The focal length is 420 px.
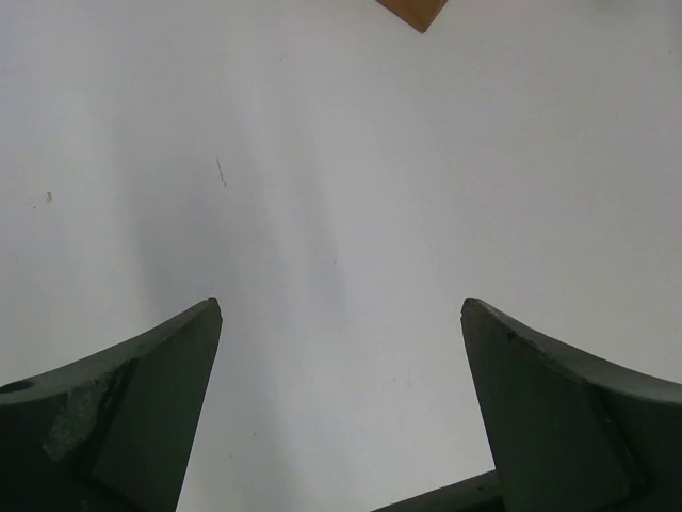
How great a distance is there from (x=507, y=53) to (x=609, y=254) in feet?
0.70

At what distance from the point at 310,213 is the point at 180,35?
0.625 feet

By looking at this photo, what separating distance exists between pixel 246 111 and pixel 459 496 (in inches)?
15.17

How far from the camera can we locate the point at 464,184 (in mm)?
381

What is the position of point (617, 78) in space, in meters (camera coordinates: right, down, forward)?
(0.269, -0.178, 0.405)

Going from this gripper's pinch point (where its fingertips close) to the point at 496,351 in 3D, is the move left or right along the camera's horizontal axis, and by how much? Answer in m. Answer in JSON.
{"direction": "right", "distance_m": 0.045}

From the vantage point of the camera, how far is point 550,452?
0.09 m

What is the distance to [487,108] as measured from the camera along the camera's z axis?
1.271 feet

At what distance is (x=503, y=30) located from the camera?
1.292 feet

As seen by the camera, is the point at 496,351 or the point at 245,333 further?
the point at 245,333

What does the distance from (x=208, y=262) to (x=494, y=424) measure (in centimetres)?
28.3

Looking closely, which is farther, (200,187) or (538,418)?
(200,187)

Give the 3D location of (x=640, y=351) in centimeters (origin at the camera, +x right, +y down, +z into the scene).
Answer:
(28.2, 8.8, 39.2)

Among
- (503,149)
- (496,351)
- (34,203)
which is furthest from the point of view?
(503,149)

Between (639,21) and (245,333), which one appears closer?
(245,333)

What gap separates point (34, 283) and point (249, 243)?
173 millimetres

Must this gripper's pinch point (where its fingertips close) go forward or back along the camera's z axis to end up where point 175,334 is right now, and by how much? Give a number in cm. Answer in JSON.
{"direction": "back", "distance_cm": 3.9}

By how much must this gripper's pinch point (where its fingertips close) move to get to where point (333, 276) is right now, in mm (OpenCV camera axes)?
(-8, -3, 212)

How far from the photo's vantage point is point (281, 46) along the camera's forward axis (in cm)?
36.7

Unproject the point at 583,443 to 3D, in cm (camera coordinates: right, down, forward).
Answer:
(4.3, 3.3, 7.5)

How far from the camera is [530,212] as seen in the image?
387 mm

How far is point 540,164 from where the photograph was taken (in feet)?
1.28

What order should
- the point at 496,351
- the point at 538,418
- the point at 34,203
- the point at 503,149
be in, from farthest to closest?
1. the point at 503,149
2. the point at 34,203
3. the point at 496,351
4. the point at 538,418

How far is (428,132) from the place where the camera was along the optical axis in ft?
1.24

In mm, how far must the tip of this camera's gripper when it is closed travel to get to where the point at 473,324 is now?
46

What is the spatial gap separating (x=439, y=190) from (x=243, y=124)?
18.3 centimetres

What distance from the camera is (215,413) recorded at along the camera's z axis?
343 millimetres
